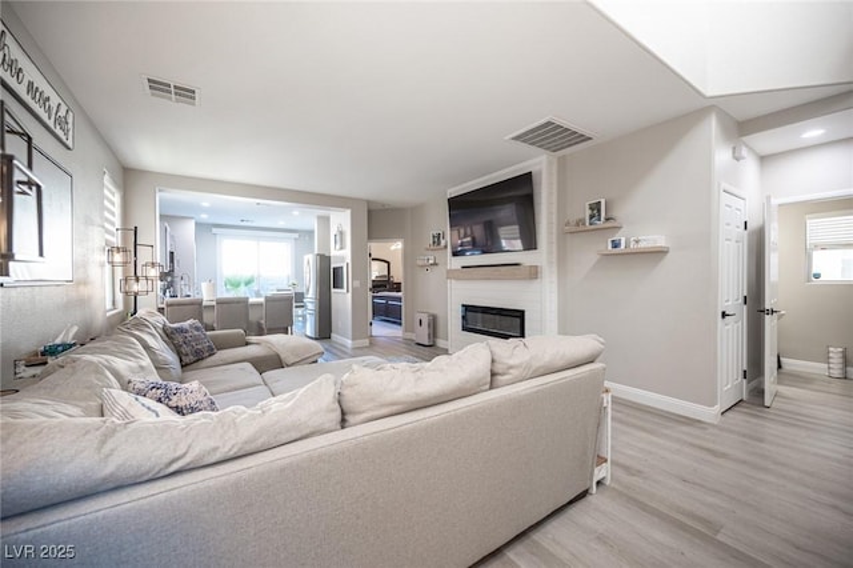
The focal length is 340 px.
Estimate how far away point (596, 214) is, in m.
3.691
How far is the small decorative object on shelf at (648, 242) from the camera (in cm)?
322.6
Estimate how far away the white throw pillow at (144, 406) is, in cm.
108.9
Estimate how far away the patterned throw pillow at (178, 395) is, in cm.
142.4
